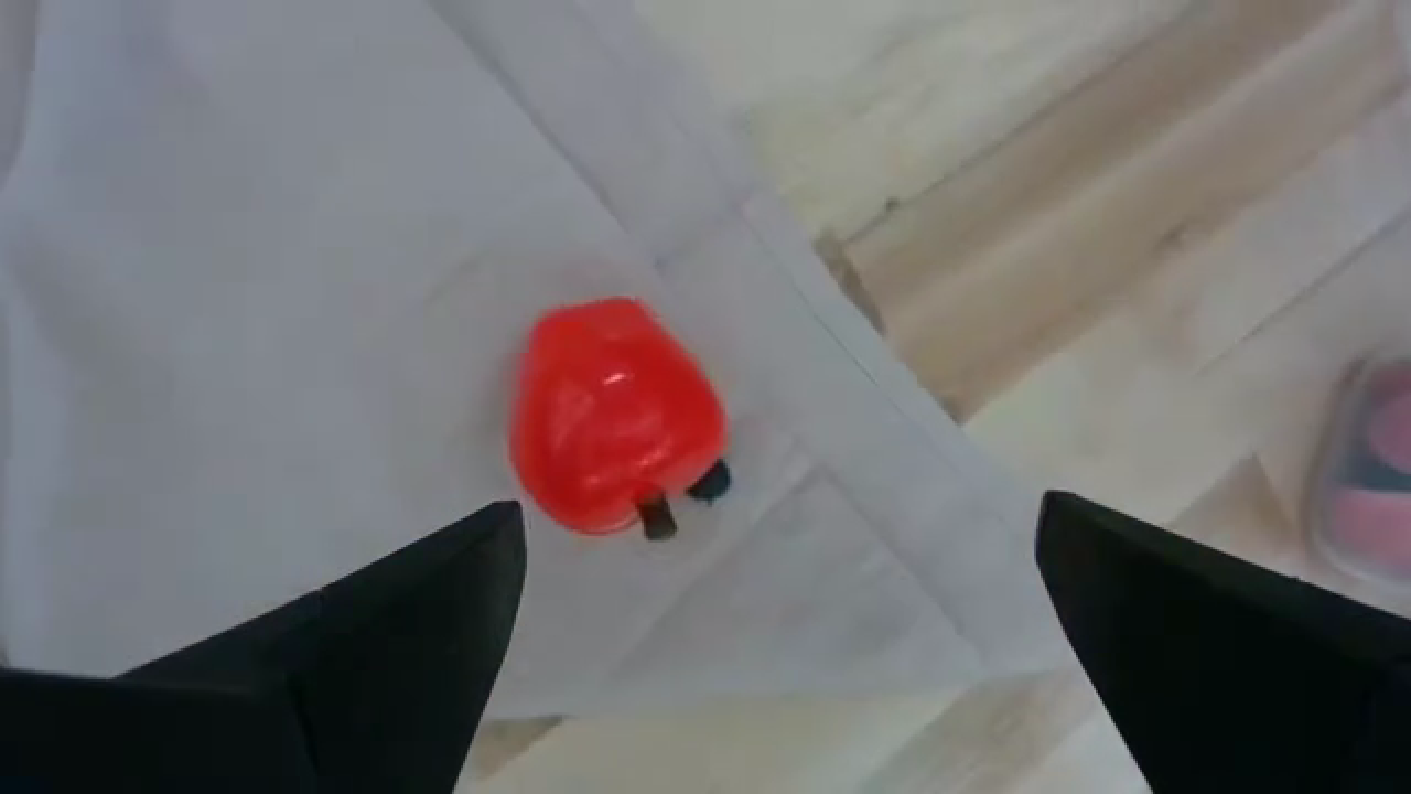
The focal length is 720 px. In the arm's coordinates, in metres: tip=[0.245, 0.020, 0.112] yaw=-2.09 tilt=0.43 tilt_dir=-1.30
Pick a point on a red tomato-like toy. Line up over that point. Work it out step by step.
Red tomato-like toy: at (614, 448)
Spot straight below the gripper: (667, 469)
Offset right in the image ≈ -0.014 m
Offset up in the image ≈ 0.006 m
Image right, in the arm's axes = (cos(yaw), sin(yaw)) = (cos(-2.09), sin(-2.09)) = (-0.496, -0.868)
Image up, in the arm's axes = (-sin(yaw), cos(yaw)) = (0.868, -0.496)
Move = offset right × image right + offset up × image up = -0.014 × (-0.496, -0.868) + 0.006 × (0.868, -0.496) = (0.012, 0.009) m
Target = tip + move = (0.245, 0.020) + (0.012, 0.009) = (0.257, 0.029) m
Length of the move = √(0.012² + 0.009²) = 0.015 m
Lined up before moving (within 0.02 m)? 0.015 < 0.02, so yes
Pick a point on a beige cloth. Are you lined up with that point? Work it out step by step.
Beige cloth: at (267, 331)
Spot straight below the gripper: (667, 469)
Offset right in the image ≈ -0.098 m
Offset up in the image ≈ 0.035 m
Image right, in the arm's axes = (cos(yaw), sin(yaw)) = (cos(-2.09), sin(-2.09)) = (-0.496, -0.868)
Image up, in the arm's axes = (-sin(yaw), cos(yaw)) = (0.868, -0.496)
Move = offset right × image right + offset up × image up = -0.098 × (-0.496, -0.868) + 0.035 × (0.868, -0.496) = (0.079, 0.068) m
Target = tip + move = (0.245, 0.020) + (0.079, 0.068) = (0.324, 0.088) m
Length of the move = √(0.079² + 0.068²) = 0.104 m
Lined up (within 0.02 m)? 0.104 ≥ 0.02, so no
